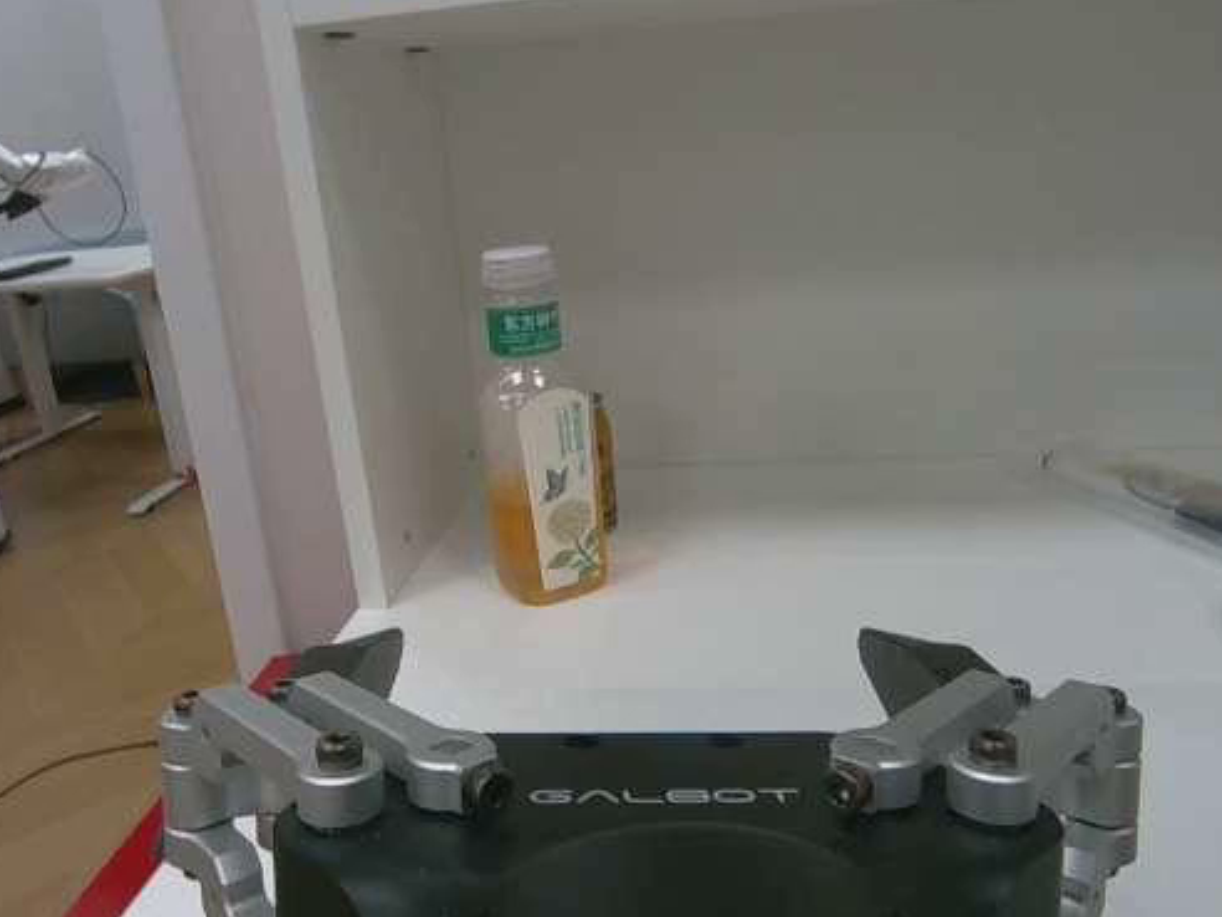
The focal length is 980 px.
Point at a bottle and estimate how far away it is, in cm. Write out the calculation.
Location: (537, 421)
Edge pixels: (517, 247), (555, 600)
Size in the image = √((555 − 517)² + (600 − 247)²) = 355 px
Real size ≈ 20.4 cm
Distance = focal length × real size / size in the image = 980 × 20.4 / 355 = 56.3 cm
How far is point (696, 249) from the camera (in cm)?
73.0
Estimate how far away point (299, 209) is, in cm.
51.8
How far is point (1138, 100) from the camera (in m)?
0.653
